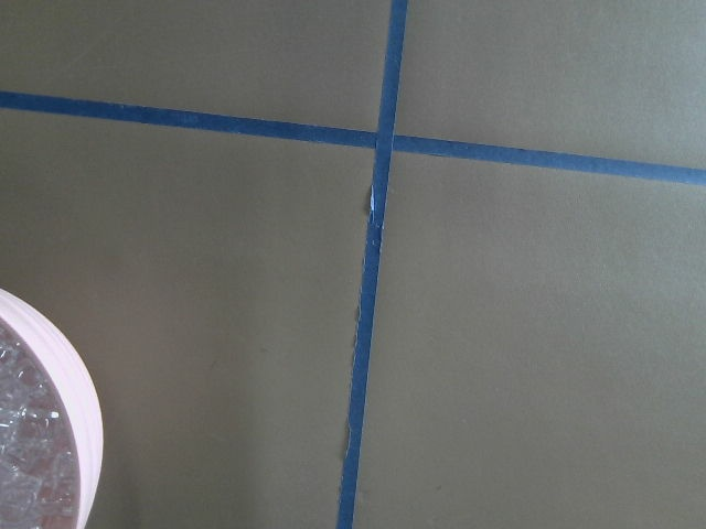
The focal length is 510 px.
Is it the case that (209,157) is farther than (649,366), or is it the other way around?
(649,366)

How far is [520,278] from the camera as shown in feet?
1.092

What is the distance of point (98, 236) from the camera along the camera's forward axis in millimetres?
313

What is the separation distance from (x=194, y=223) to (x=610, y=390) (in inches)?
11.56

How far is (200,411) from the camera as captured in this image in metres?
0.323

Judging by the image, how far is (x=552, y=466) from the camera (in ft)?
1.121

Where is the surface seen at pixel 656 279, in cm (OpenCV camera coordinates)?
(20.2, 1.1, 33.9)

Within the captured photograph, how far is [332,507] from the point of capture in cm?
33.3

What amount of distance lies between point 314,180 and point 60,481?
0.718 ft

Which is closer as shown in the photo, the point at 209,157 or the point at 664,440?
the point at 209,157

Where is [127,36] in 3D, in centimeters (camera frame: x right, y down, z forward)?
(-13.7, -13.7, 30.8)

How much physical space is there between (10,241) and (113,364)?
9.7 centimetres

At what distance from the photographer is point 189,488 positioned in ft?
1.069

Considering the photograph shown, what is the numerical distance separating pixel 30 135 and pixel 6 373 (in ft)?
0.464

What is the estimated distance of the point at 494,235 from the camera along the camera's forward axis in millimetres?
330

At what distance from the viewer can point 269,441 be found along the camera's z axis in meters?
0.328

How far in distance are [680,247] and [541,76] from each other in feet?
0.482

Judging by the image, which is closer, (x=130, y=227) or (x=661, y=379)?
(x=130, y=227)

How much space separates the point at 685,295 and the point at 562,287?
0.086 m

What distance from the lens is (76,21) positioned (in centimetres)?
30.5

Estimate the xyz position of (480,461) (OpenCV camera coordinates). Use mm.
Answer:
(83, 132, 338)
